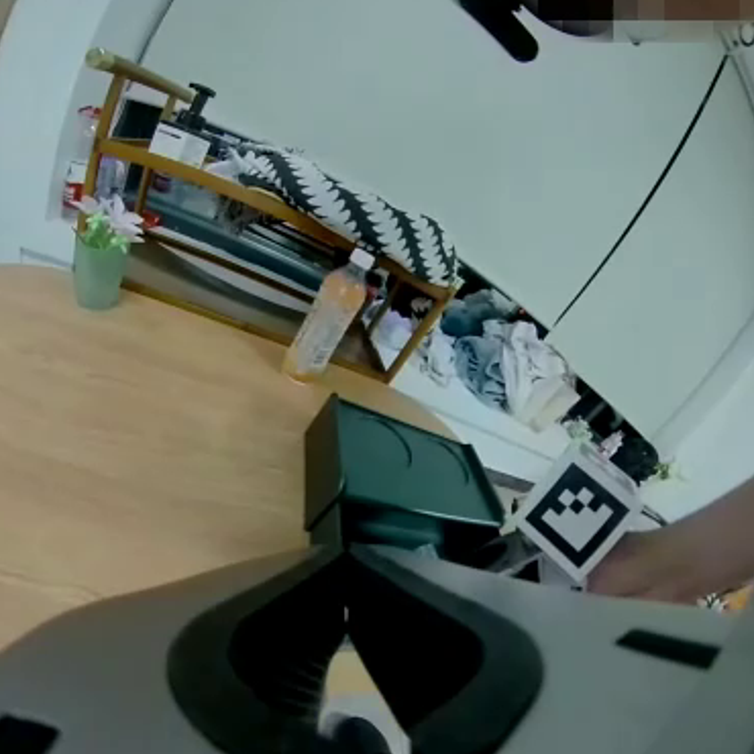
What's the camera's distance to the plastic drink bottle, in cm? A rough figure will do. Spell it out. Forty-one centimetres.
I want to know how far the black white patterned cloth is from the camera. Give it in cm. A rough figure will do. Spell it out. Forty-seven centimetres.
